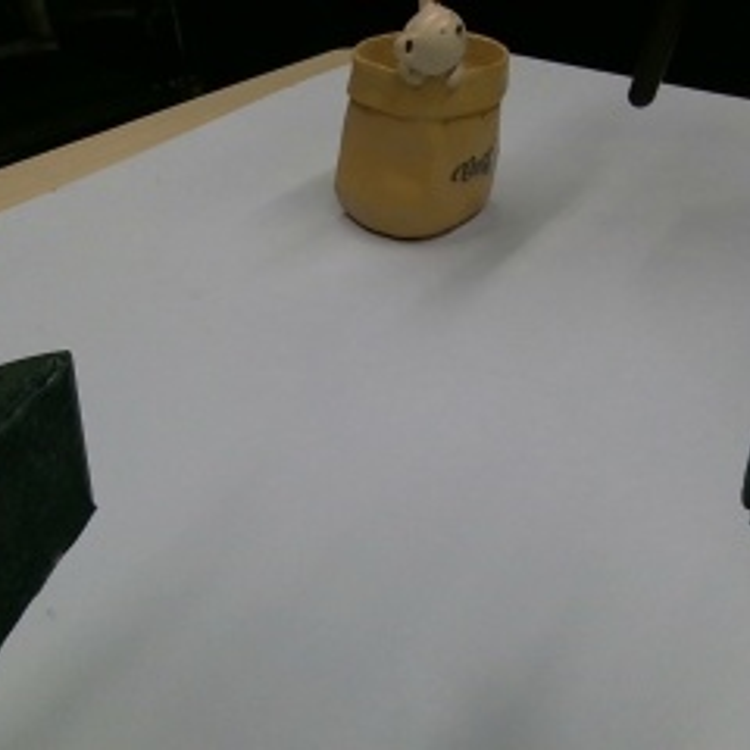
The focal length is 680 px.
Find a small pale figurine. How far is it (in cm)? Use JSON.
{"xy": [429, 42], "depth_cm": 27.0}
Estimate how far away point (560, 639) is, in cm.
17.8
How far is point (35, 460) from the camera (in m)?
0.082
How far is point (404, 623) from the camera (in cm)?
18.1
